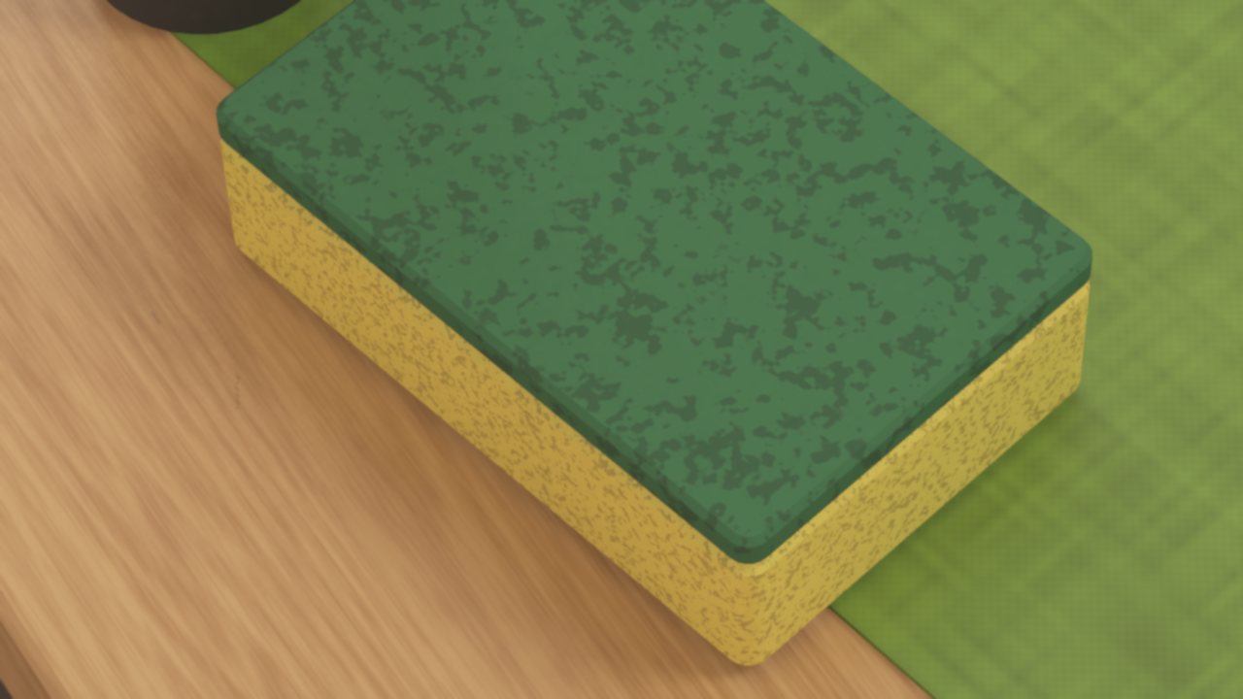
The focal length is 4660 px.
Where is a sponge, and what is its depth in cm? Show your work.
Location: (664, 278)
Endpoints: (478, 447), (818, 41)
Span in the image = sqrt((818 - 478)^2 + (447 - 41)^2) = 530 px
True span: about 7.5 cm
Depth = focal length * true span / span in the image = 4660 * 7.5 / 530 = 65.9 cm
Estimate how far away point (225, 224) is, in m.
0.686
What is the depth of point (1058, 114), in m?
0.694
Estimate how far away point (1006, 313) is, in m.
0.633
